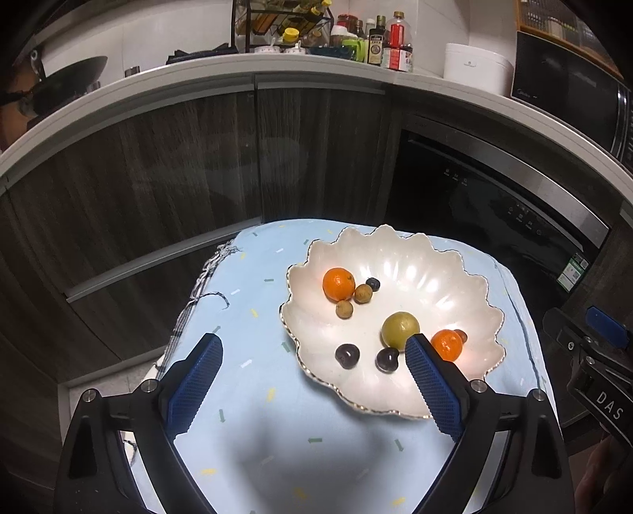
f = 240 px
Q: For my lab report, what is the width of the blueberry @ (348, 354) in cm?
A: Around 2.7 cm
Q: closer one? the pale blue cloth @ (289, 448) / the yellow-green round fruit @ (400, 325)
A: The pale blue cloth
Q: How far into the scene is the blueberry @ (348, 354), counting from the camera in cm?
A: Around 25.7 cm
